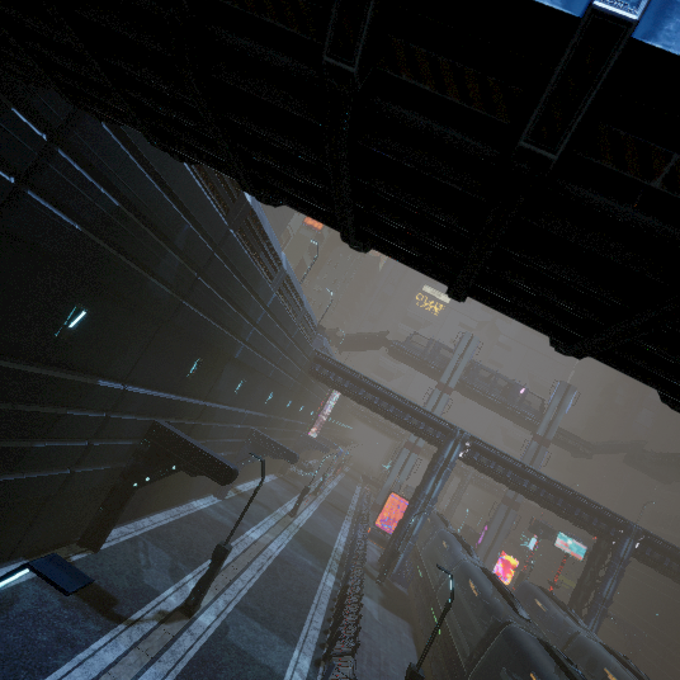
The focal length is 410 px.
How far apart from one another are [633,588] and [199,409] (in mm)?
50674

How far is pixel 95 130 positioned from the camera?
8.06 m

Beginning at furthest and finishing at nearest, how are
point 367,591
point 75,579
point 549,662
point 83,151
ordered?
1. point 367,591
2. point 549,662
3. point 83,151
4. point 75,579

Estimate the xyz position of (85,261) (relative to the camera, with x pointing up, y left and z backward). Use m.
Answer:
(1.68, 5.55, -9.19)

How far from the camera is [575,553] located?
34.2 meters

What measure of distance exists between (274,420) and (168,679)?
67.6ft

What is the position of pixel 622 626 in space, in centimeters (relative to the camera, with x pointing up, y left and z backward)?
(-2784, -2746, -3702)

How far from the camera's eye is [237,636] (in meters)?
13.7

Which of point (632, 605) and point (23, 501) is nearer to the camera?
point (23, 501)

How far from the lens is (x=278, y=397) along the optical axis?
29633mm

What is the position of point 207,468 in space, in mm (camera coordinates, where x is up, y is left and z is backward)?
(-4605, 4688, -14329)

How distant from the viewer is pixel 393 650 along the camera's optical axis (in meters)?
18.6

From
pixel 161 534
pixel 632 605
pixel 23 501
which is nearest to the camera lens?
pixel 23 501

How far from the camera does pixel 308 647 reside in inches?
600

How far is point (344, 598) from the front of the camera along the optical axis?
61.0 ft

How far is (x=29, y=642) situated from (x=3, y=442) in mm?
4940

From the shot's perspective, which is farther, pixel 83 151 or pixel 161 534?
pixel 161 534

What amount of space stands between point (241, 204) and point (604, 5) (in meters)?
13.5

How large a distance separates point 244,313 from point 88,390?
7.48m

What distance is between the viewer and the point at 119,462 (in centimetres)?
1449

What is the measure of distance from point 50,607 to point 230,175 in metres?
12.8

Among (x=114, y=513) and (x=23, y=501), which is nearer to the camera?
(x=23, y=501)

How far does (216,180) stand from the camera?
12.6 metres
